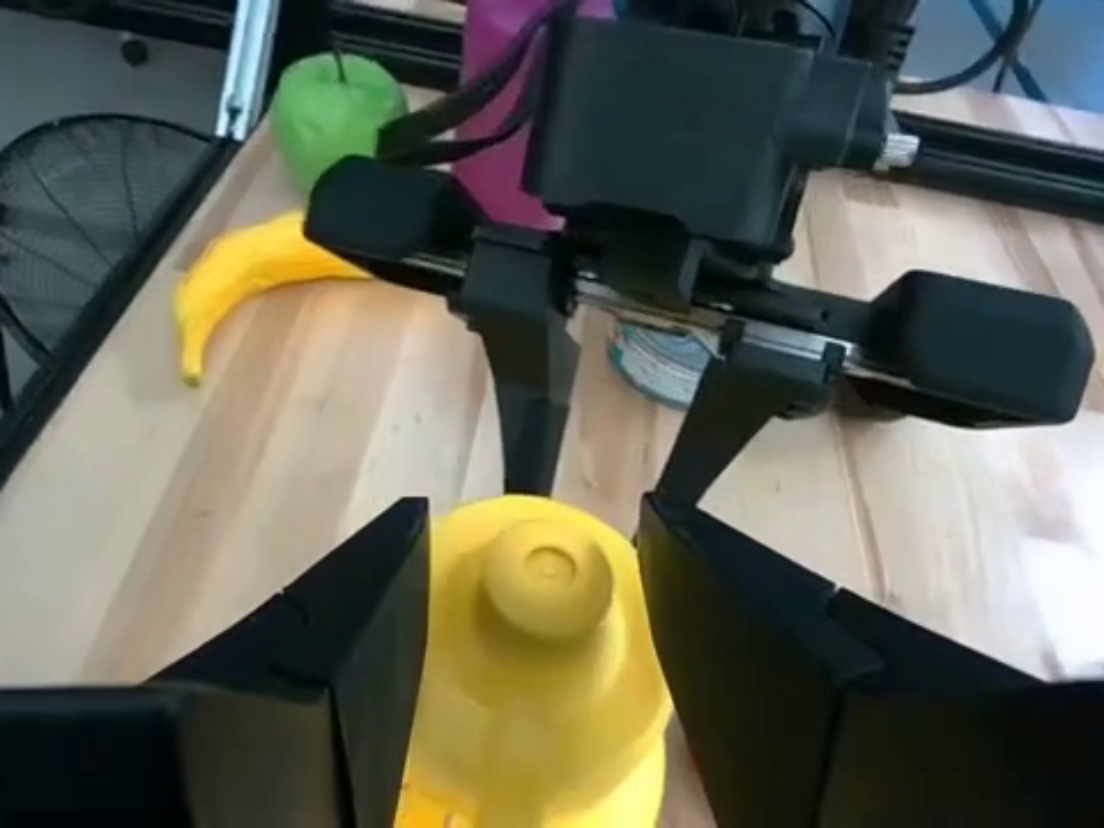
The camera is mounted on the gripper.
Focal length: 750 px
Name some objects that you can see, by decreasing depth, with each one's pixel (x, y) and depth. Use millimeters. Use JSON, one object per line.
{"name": "green apple", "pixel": [327, 106], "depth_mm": 407}
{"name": "yellow banana", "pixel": [242, 263], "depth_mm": 372}

